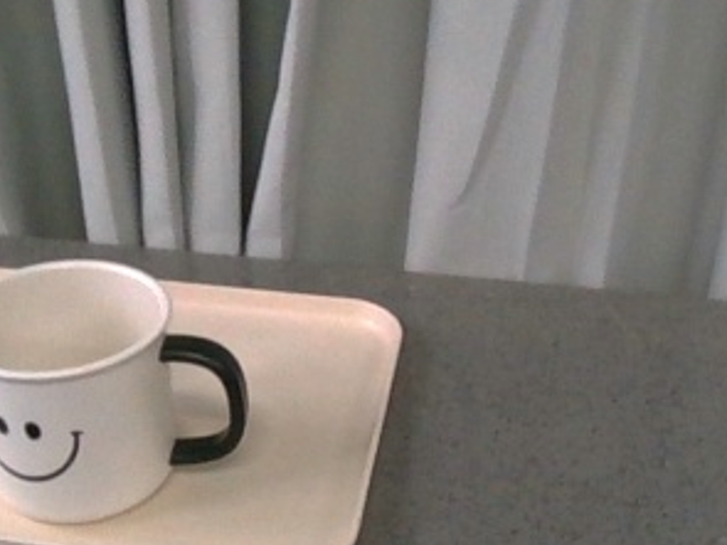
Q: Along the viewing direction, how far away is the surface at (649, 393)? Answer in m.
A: Roughly 0.527 metres
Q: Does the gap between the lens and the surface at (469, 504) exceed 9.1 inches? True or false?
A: True
